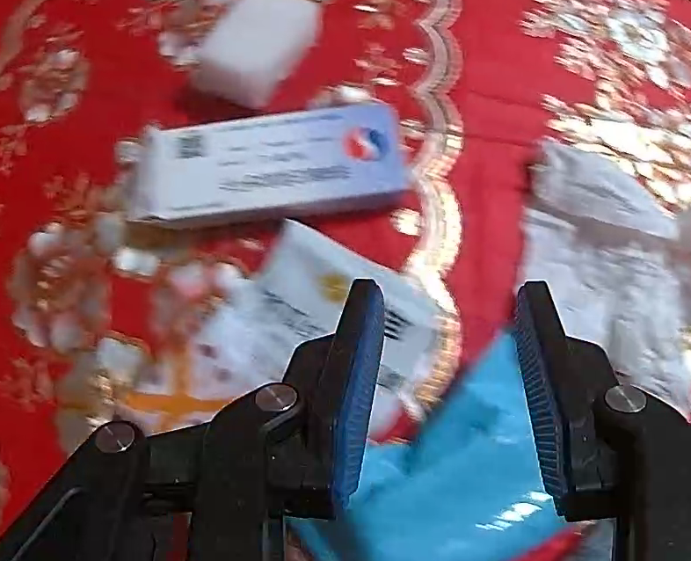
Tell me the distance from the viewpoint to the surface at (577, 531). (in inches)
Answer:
Looks like 8.0 in.
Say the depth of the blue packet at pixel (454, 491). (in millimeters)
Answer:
Close to 185 mm.
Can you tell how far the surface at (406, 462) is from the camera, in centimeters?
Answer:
Looks like 19.3 cm.
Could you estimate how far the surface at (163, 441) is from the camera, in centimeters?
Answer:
Approximately 8.4 cm.
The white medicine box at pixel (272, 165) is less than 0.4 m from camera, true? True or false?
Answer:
True
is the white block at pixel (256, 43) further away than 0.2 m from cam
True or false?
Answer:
True
